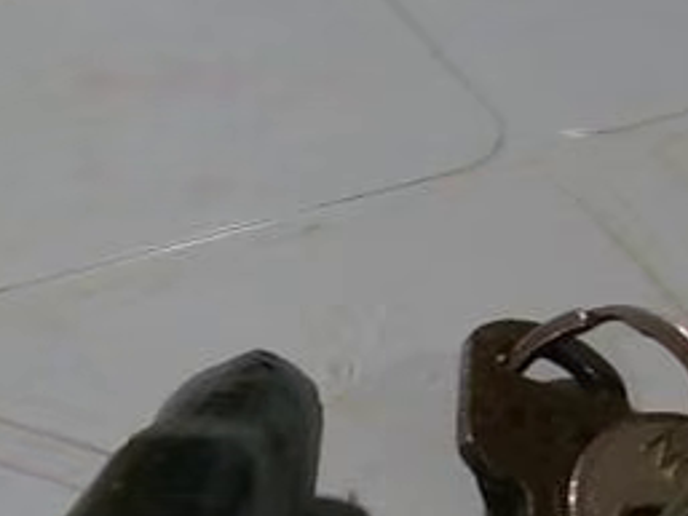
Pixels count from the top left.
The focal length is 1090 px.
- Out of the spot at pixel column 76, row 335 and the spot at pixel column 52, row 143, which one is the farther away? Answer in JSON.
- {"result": "spot at pixel column 52, row 143"}
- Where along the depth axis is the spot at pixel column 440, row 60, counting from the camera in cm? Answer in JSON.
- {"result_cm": 16.6}
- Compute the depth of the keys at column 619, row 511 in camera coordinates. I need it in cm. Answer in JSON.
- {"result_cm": 9.9}
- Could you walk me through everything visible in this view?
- A pale grey-white surface fills most of the view, crossed by thin lines, one of which bends in a rounded corner. A dark, blunt-tipped shape, probably part of the gripper, pokes in at the bottom left. At the bottom right are some worn metal keys on a ring, partly cut off by the edge of the photo.
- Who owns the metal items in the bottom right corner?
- The photo can't tell me that.
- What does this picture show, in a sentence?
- It shows a close view of a pale surface marked with thin lines, with keys on a metal ring at the lower right and a dark, blunt-tipped shape at the lower left.
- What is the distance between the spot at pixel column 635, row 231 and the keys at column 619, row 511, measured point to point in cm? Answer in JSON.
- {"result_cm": 4.3}
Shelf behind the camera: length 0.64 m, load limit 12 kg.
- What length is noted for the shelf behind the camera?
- 0.64 m
